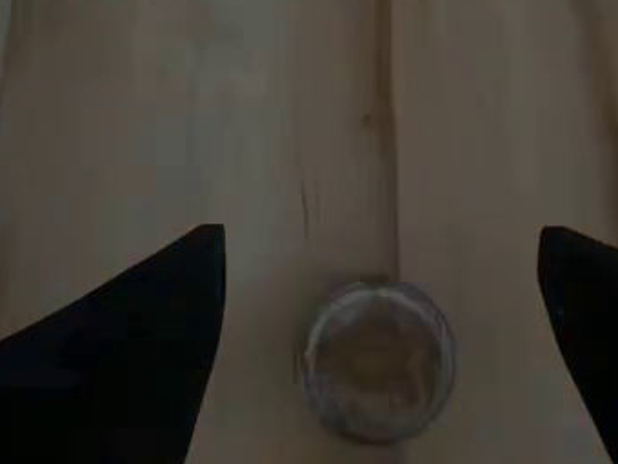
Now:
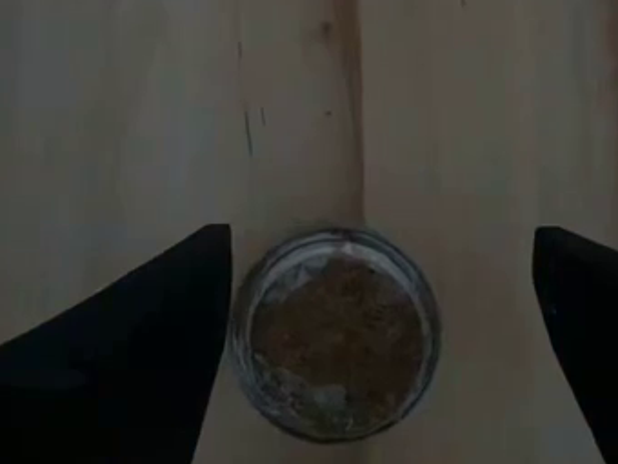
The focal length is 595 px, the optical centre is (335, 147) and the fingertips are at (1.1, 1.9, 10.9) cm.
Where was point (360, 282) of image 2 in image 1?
[393, 317]
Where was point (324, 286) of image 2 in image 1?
[366, 321]
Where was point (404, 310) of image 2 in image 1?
[431, 340]
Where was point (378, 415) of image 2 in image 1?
[410, 420]
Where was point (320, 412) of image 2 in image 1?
[367, 420]
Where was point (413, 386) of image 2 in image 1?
[435, 398]
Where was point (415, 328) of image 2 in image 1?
[438, 353]
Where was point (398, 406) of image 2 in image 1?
[424, 413]
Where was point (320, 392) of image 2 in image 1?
[367, 404]
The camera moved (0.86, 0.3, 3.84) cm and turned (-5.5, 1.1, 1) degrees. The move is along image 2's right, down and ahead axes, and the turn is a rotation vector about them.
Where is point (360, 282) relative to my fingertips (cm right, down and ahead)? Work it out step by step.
In image 1: (393, 317)
Lens distortion: small
Without the rotation = (393, 317) rotated by (5.5, -1.1, -1) degrees = (383, 256)
Parallax in y = 256 - 282 = -26 px
Pixels from centre = 256 - 147 = 109 px
Depth = (focal length * move down - pixels from centre * move ahead) / parallax = (595 * 0.3 - 109 * 3.84) / (-26) = (178.5 - 418.56) / (-26) = -240.06 / (-26) = 9.2 cm
Right of the camera = (x - centre x) * depth / focal length = (360 - 335) * 9.2 / 595 = 0.4 cm
Down from the camera = (y - centre y) * depth / focal length = (282 - 147) * 9.2 / 595 = 2.1 cm
Offset = (right, down, depth) - fingertips = (0.4, 2.1, 9.2) - (1.1, 1.9, 10.9) = (-0.7, 0.2, -1.7) cm
Between the fingers? yes
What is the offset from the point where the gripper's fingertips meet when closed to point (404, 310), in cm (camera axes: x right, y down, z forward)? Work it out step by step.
In image 1: (431, 340)
Lens distortion: small
Without the rotation = (431, 340) rotated by (5.5, -1.1, -1) degrees = (420, 277)
Parallax in y = 277 - 310 = -33 px
Pixels from centre = 277 - 147 = 130 px
Depth = (focal length * move down - pixels from centre * move ahead) / parallax = (595 * 0.3 - 130 * 3.84) / (-33) = (178.5 - 499.2) / (-33) = -320.7 / (-33) = 9.7 cm
Right of the camera = (x - centre x) * depth / focal length = (404 - 335) * 9.7 / 595 = 1.1 cm
Down from the camera = (y - centre y) * depth / focal length = (310 - 147) * 9.7 / 595 = 2.7 cm
Offset = (right, down, depth) - fingertips = (1.1, 2.7, 9.7) - (1.1, 1.9, 10.9) = (0.0, 0.8, -1.2) cm
Between the fingers? yes
